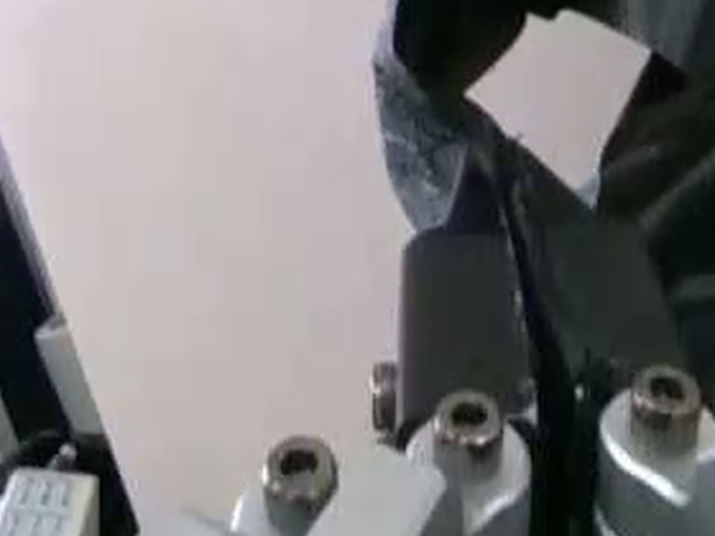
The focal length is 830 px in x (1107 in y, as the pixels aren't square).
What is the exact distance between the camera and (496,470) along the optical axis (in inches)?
3.44

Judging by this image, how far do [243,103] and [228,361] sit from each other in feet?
0.477

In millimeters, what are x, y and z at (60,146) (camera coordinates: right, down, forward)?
(-221, -69, 631)

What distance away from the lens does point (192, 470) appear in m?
0.636

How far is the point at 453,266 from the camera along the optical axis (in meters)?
0.113

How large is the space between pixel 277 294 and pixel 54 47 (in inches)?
8.91

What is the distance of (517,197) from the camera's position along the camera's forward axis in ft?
0.404

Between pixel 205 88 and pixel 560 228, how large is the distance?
0.413 metres

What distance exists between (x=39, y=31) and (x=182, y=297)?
0.591 feet

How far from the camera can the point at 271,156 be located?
1.586ft

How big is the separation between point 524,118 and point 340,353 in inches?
6.80

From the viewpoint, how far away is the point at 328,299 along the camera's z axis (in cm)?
48.7

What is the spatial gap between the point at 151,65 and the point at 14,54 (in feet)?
0.556

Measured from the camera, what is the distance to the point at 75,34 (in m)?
0.575

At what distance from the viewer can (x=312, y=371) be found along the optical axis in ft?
1.685

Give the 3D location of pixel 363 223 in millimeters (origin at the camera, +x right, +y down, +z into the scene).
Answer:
(4, -19, 452)

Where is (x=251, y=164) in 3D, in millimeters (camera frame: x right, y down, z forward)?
(-62, -47, 496)

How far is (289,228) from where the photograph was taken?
49.1 cm
